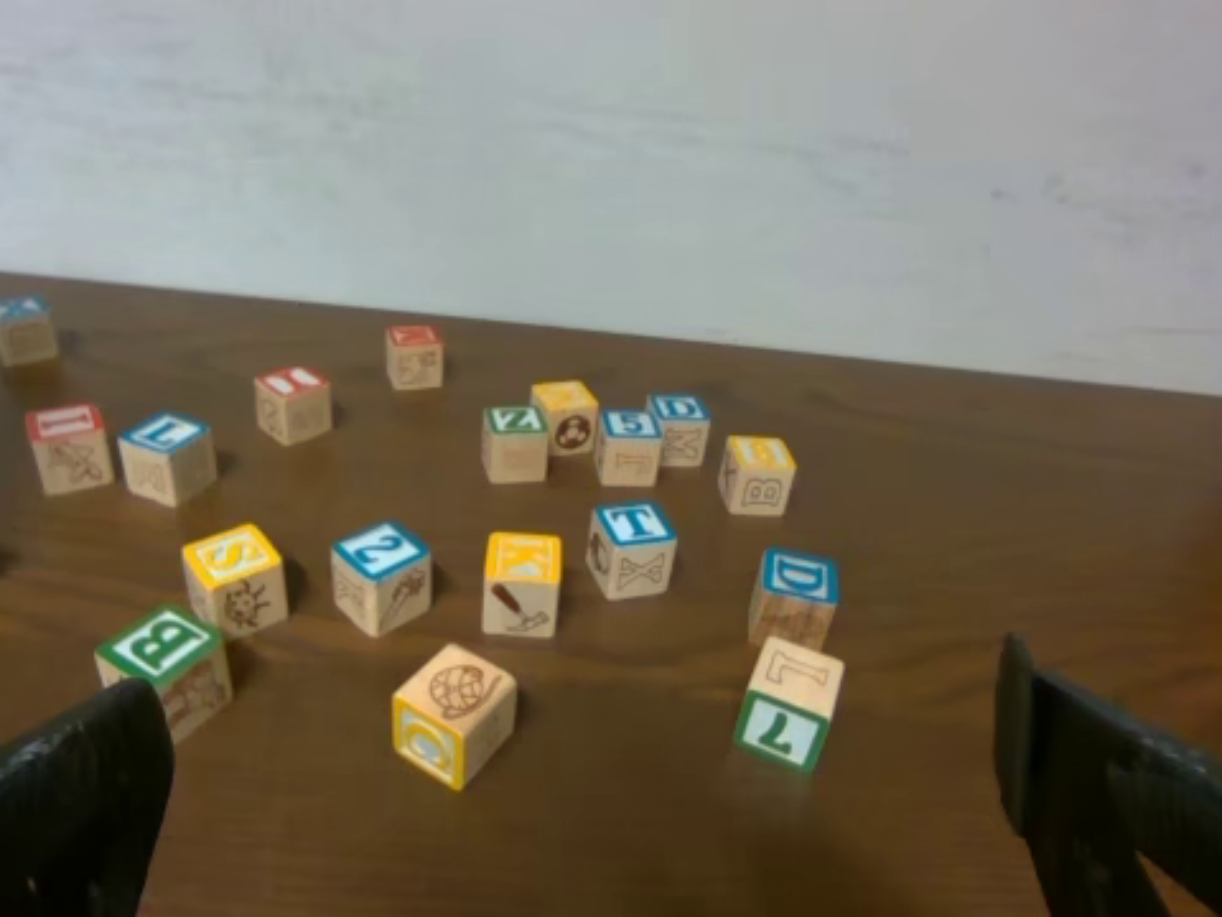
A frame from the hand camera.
Picture a shutter sliding up over the image from the bottom. Which gets covered first: the yellow block located at (523, 556) or the wooden block located at (782, 724)?
the wooden block
If the camera image is displayed rotated a half-turn, which side, right or left, would the yellow block located at (523, 556) be on relative to the wooden block located at (782, 724)?
right
To slide the yellow block located at (523, 556) away from the wooden block located at (782, 724), which way do I push it, right or left, from the camera's view?
left
Looking from the bottom of the picture upward, is the wooden block located at (782, 724) seen earlier than the yellow block located at (523, 556)?
yes
